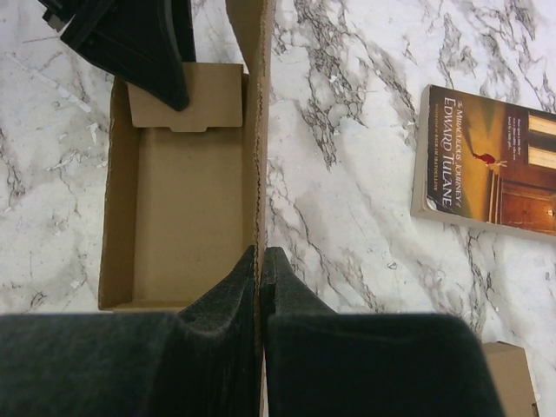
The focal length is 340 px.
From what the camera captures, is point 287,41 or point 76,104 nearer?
point 76,104

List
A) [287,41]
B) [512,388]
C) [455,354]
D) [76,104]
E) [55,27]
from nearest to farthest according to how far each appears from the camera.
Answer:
1. [455,354]
2. [55,27]
3. [512,388]
4. [76,104]
5. [287,41]

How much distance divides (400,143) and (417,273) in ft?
0.398

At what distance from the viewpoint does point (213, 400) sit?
1.99 inches

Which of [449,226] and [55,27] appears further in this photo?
[449,226]

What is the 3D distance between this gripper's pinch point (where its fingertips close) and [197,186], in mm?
158

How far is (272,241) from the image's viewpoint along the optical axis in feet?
0.965

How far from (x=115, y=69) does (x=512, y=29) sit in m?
0.400

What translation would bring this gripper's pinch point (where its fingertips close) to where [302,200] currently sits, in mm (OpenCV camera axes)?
(27, -27, 155)

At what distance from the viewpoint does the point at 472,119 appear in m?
0.321

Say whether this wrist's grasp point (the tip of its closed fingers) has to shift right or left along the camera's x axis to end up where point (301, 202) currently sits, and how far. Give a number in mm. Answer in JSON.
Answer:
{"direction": "right", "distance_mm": 26}

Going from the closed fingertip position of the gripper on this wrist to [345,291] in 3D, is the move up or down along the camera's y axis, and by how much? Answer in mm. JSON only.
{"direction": "down", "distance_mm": 52}

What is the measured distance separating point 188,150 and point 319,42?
169mm

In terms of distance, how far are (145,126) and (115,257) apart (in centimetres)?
10.6

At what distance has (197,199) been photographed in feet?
0.944

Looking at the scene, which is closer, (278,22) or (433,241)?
(433,241)

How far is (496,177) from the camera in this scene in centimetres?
30.8

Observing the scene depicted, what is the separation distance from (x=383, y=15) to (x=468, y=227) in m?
0.230

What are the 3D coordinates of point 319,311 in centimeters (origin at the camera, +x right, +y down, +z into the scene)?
(0.9, 2.3, 7.8)

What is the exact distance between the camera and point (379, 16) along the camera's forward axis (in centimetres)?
34.8

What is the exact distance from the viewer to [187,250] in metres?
0.280

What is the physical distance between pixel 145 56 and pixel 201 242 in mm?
144

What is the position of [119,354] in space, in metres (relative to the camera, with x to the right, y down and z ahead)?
(-0.015, 0.013, 0.032)

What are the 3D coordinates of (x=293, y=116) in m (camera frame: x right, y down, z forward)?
(0.013, -0.086, 0.317)

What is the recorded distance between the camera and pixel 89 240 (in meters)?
0.278

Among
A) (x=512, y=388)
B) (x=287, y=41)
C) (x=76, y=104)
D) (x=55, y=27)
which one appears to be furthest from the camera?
(x=287, y=41)

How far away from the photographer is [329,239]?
30.0 cm
